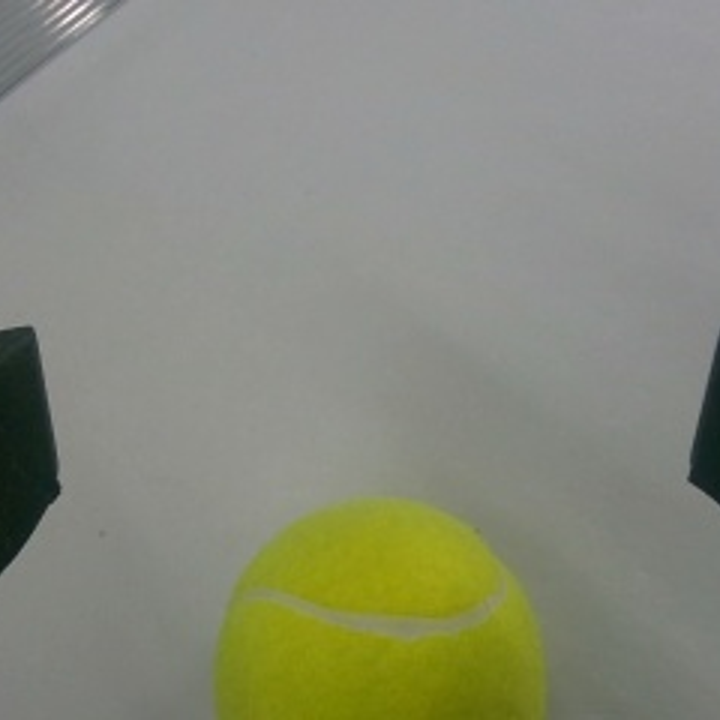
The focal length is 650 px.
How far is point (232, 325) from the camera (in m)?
0.222
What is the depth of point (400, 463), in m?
0.184
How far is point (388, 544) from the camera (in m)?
0.117
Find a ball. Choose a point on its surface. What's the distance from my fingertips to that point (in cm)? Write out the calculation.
Where the fingertips would meet: at (377, 397), depth ~ 11.2 cm
Ball: at (382, 616), depth ~ 10.8 cm
Ahead = object depth - fingertip depth = 10.8 - 11.2 = -0.4 cm
Right of the fingertips ~ 0.1 cm
Down from the fingertips ~ 3.6 cm
Straight-line distance = sqrt(ahead**2 + right**2 + down**2) = sqrt((-0.4)**2 + 0.1**2 + 3.6**2) = 3.6 cm
